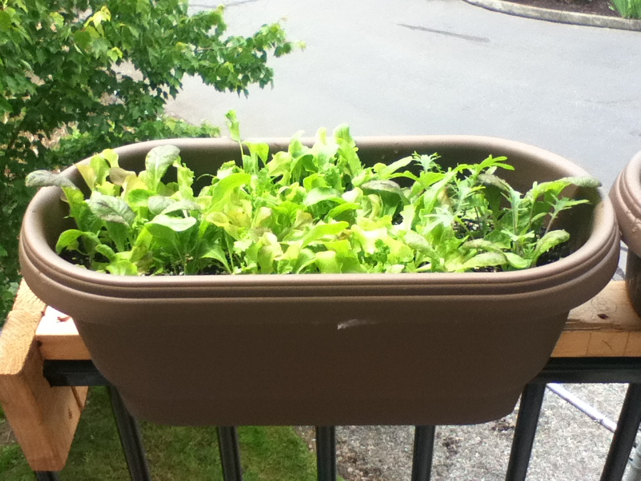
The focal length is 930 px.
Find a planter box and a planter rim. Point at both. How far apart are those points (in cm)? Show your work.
Planter box: pixel (325, 316), depth ≈ 93.6 cm
Planter rim: pixel (328, 280), depth ≈ 91.9 cm
Offset in the image plane ≈ 3.8 cm
Depth offset = 93.6 − 91.9 = 1.7 cm
Straight-line distance = √(offset in the image plane² + depth offset²) = √(3.8² + 1.7²) = 4.2 cm
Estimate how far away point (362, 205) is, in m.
1.109
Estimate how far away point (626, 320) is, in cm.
111.6
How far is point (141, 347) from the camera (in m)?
0.981
